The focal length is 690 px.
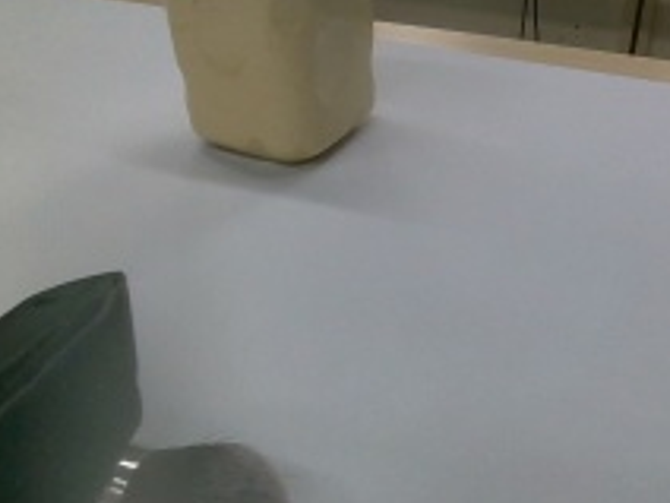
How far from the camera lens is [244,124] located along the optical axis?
13.47 inches

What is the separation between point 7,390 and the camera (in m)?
0.066

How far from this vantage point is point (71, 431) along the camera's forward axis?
2.95 inches

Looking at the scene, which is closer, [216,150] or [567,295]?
[567,295]

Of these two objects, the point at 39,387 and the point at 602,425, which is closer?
the point at 39,387

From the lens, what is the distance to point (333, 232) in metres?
0.299

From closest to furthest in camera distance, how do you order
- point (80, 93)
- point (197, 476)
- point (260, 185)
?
point (197, 476) < point (260, 185) < point (80, 93)

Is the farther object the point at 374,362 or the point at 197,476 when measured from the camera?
the point at 374,362

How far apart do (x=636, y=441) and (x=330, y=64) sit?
0.215m

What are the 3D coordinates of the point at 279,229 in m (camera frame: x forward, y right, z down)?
(0.304, -0.023, -0.010)

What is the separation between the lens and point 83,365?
0.077 metres

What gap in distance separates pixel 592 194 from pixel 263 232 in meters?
0.151

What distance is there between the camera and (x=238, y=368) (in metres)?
0.237

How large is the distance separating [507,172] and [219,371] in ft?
0.571

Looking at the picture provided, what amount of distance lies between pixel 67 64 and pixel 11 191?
176 mm

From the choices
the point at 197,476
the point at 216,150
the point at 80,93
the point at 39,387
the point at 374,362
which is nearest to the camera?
the point at 39,387

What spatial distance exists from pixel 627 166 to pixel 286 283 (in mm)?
182

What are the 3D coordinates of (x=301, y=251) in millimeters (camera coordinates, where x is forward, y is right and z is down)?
(289, -13, 0)

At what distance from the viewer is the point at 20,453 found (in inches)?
2.63

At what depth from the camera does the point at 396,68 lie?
44.9 centimetres

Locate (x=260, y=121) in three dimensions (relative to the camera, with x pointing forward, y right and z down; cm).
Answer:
(33.5, -3.5, -6.2)

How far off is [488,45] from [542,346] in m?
0.368

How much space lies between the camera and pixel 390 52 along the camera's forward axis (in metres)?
0.476
